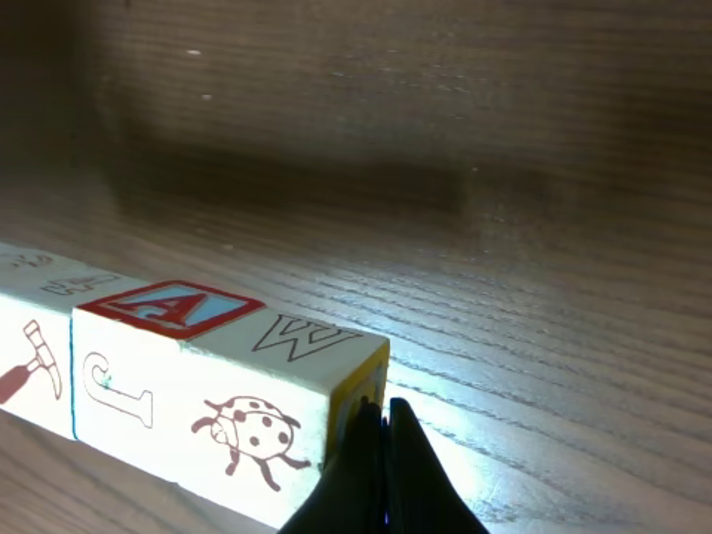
Please determine whether the spot at (463, 439) is closer to the camera than the spot at (641, 91). Write 1 for yes and 0 for no.
=> 0
What is the Euclidean distance between the spot at (589, 229) and the spot at (598, 220)?
=> A straight line from the spot at (589, 229) to the spot at (598, 220) would be 0.4 cm long.
Find the depth of the spot at (614, 24).
=> Looking through the camera, the spot at (614, 24) is about 13.7 cm away.
So how far away from us is the spot at (413, 39) in this picture?
=> Measured from the camera, the spot at (413, 39) is 15.7 cm away.
How far is the spot at (589, 229) from where the picture was taken?
=> From the viewpoint of this photo, the spot at (589, 229) is 14.7 cm away.
How far away does the spot at (684, 459) sit from the point where this was shot?
=> The spot at (684, 459) has a depth from the camera of 14.6 cm.
